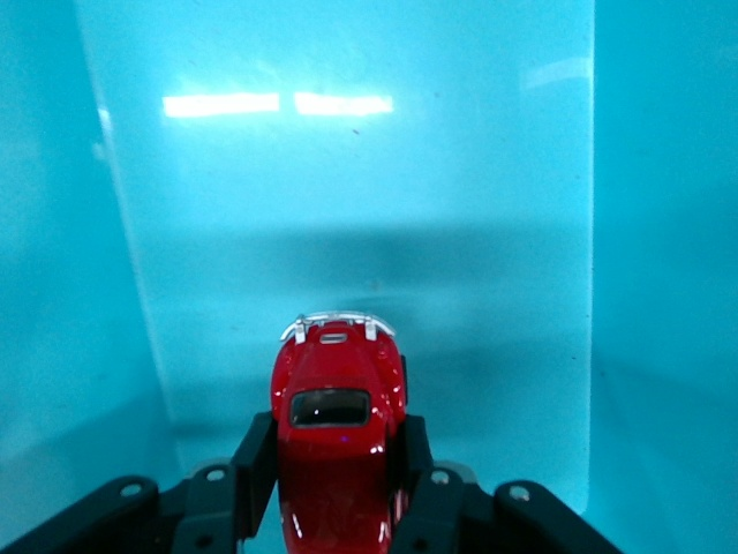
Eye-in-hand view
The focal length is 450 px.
Give the depth of the spot at (168,194) relative to the camera.

19.8 cm

How far is the spot at (521,262) located from the spot at (488,387)?

6.7 cm

How far does the camera sit from the spot at (521,262)?

21.8 cm

20 cm: is the spot at (123,499) farther than that from the camera?

Nope

I'd like the distance from the camera to the spot at (488,387).

23.1 cm

how far apart the spot at (202,139) and the spot at (168,194)

2.9 cm

Find the distance between the spot at (202,139) and the camera.

19.4 cm

Determine whether the spot at (693,159) is positioned farther from the camera than the spot at (211,122).

Nope

